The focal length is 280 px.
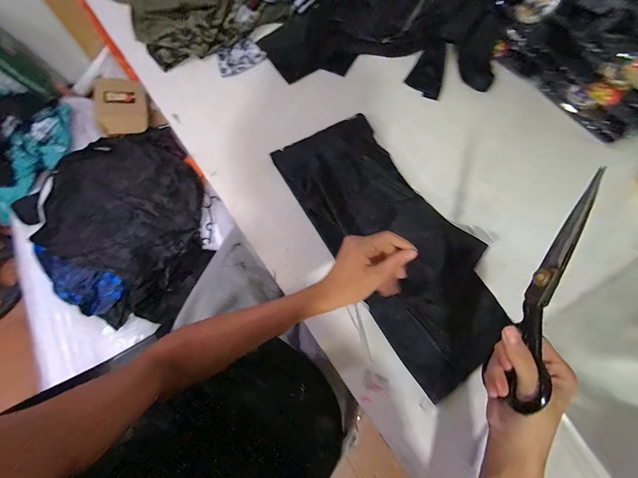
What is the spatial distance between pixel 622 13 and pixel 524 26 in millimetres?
157

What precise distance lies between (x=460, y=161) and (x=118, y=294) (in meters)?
1.245

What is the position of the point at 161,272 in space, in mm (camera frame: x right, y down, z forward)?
(-640, 135, 1143)

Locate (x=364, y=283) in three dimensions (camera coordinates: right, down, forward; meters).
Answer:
(0.057, 0.056, 0.354)

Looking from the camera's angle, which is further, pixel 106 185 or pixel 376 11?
pixel 106 185

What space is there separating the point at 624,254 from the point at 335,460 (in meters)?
0.661

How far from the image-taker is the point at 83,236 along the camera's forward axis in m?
1.139

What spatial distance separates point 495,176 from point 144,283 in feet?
4.007

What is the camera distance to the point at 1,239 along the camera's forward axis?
1.411 meters

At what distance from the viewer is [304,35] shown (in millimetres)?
676

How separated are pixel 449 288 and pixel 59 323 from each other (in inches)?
54.98

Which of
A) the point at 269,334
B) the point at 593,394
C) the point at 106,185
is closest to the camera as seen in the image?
the point at 269,334

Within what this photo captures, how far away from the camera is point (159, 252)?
3.778ft

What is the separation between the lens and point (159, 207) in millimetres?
1173

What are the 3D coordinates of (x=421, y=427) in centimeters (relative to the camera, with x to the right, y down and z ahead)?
(15.5, 28.5, 42.6)

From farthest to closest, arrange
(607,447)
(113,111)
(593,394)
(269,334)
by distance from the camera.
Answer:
(113,111) → (593,394) → (607,447) → (269,334)

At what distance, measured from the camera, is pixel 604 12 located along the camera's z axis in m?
0.521

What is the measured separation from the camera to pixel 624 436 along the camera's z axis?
46.9cm

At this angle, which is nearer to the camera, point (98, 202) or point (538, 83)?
point (538, 83)

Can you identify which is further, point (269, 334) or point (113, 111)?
point (113, 111)

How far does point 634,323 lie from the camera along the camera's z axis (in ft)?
2.113

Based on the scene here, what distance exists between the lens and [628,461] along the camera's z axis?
0.448 meters

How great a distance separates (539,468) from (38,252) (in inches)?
65.45
